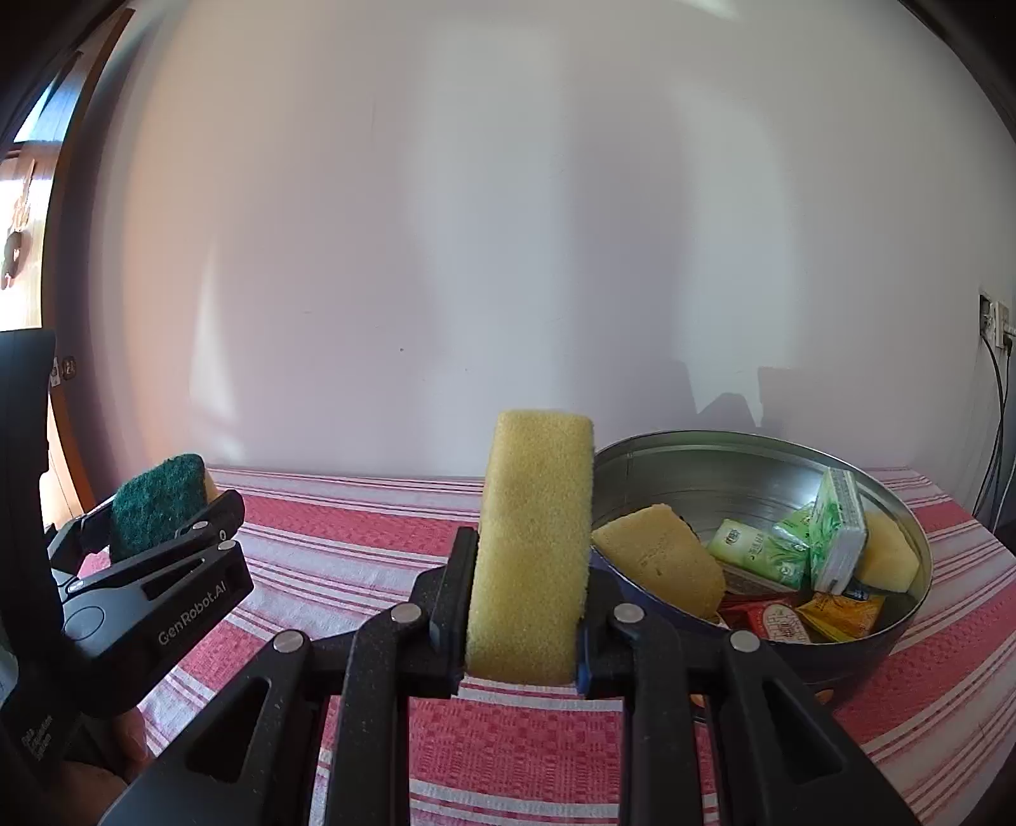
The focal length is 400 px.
Q: Please identify which of the yellow sponge at (534, 547) and the round metal tin at (731, 458) is nearest the camera.
A: the yellow sponge
Q: The yellow sponge at (534, 547) less wide than 4 cm?
A: yes
